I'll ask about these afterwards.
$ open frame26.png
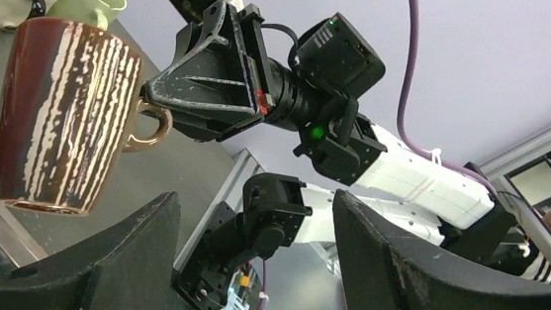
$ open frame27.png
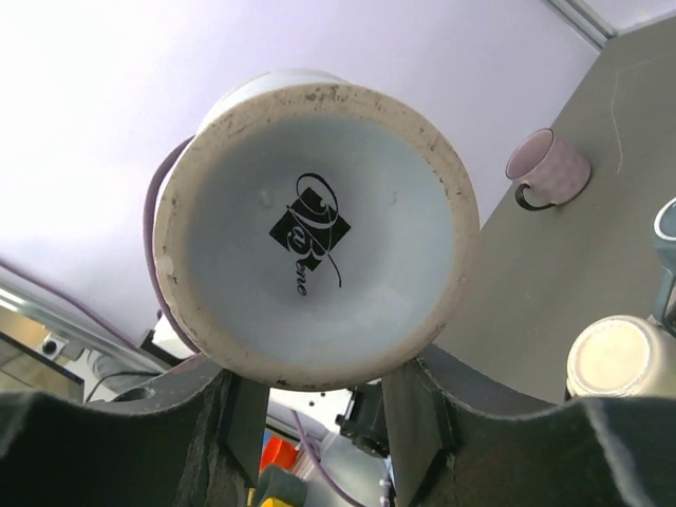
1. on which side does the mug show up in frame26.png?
left
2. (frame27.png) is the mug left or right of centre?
right
